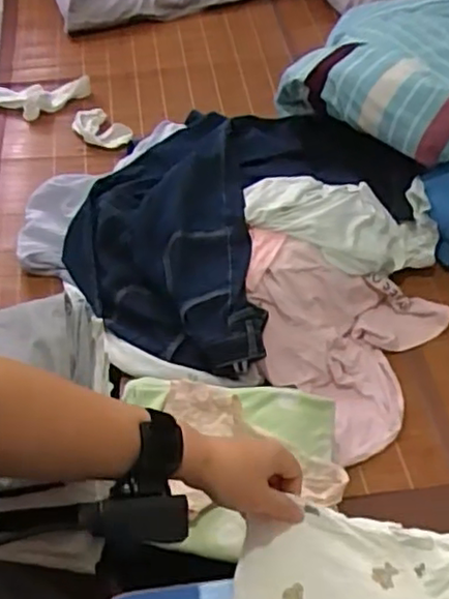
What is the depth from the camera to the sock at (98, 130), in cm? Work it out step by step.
Edges: (76, 112), (125, 145)
True size parallel to the image plane ≈ 13.3 cm
Size in pixels = √((125 - 76)² + (145 - 112)²) = 59 px
Focal length ≈ 660 px
Distance from the camera = focal length × true size / size in pixels = 660 × 13.3 / 59 = 148.8 cm
